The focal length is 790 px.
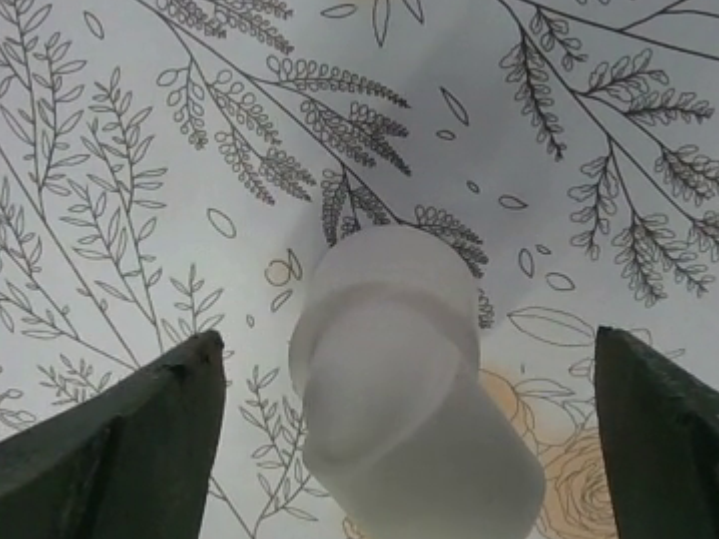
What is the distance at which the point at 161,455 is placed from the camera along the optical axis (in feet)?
0.387

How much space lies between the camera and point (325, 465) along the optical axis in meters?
0.129

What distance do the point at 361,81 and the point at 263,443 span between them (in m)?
0.092

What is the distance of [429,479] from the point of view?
0.414 ft

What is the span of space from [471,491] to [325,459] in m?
0.024

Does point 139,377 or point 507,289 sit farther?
point 507,289

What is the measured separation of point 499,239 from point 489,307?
1.6 cm

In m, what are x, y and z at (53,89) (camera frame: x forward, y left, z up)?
(0.166, 0.063, 0.037)

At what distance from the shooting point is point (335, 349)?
0.134 metres

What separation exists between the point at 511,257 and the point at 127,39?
92 mm

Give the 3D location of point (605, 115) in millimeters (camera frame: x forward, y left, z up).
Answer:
(156, -50, 31)

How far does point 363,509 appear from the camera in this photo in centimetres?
12.9

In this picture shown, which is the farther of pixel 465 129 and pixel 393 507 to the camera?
pixel 465 129

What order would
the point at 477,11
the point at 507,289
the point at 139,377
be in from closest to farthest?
the point at 139,377 < the point at 477,11 < the point at 507,289

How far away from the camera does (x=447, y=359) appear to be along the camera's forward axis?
5.17 inches

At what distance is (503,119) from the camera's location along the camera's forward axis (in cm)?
15.8

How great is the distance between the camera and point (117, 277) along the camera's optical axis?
0.595 feet

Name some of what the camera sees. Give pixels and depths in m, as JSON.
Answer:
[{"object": "stubby plain white pipe fitting", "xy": [411, 409], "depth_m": 0.126}]
